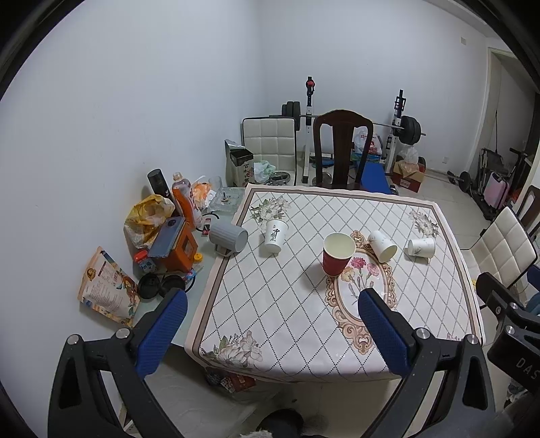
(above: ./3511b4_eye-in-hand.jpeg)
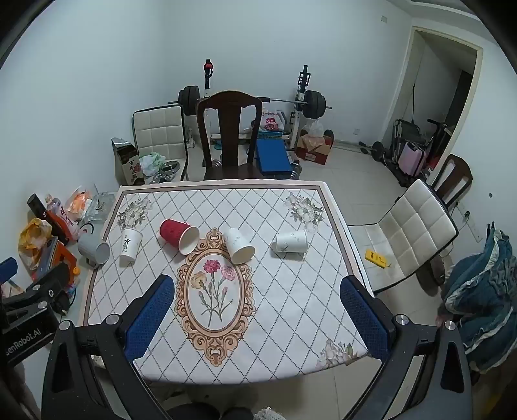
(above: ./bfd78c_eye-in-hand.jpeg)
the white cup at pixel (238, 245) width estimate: 6.5 centimeters
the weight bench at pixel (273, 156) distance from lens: 184.9 centimeters
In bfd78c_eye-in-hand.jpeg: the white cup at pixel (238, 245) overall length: 10.6 centimeters
